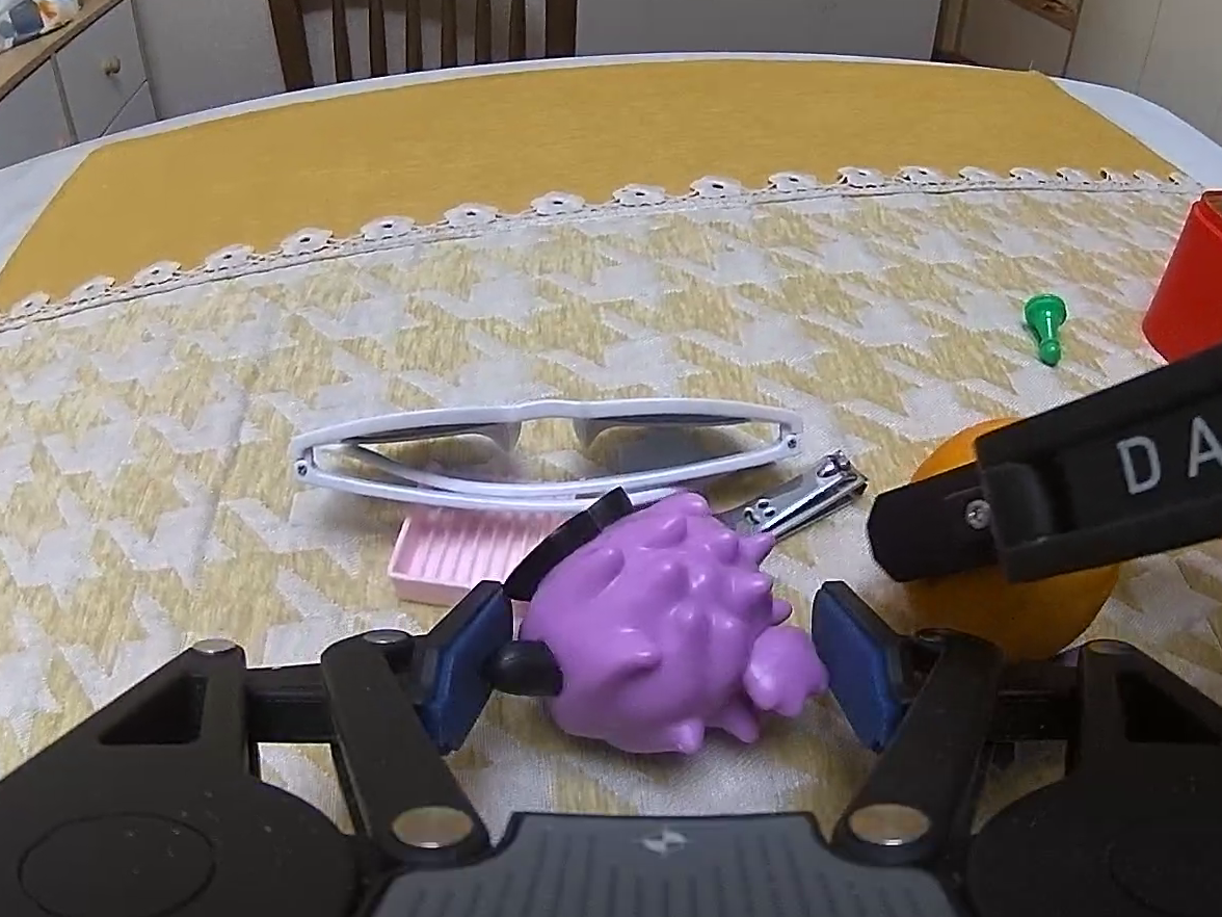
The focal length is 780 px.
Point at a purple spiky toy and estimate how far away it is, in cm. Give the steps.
Pixel: (661, 621)
Edge pixels: (561, 680), (773, 593)
Size in pixels = sqrt((773 - 561)^2 + (680 - 593)^2) = 229 px
True size ≈ 3.9 cm
Depth = focal length * true size / size in pixels = 780 * 3.9 / 229 = 13.3 cm
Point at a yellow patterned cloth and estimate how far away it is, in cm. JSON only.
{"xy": [89, 499], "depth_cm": 19.1}
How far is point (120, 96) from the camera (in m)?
0.76
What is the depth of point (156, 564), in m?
0.18
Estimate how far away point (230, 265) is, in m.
0.28
